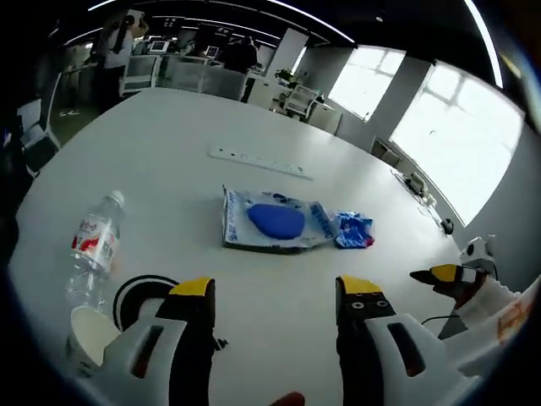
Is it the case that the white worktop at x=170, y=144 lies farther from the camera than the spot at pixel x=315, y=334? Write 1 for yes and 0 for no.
1
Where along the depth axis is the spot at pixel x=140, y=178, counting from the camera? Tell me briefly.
It's 25.8 cm away.
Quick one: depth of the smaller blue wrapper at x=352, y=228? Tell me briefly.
About 38.4 cm from the camera.
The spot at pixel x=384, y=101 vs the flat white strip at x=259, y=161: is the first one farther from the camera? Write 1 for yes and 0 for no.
1
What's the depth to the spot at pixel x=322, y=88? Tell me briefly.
The depth is 403.9 cm.
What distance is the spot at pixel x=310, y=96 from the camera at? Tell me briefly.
The spot at pixel x=310, y=96 sits about 280.0 cm away.
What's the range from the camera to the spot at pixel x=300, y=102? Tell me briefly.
Approximately 287.3 cm.
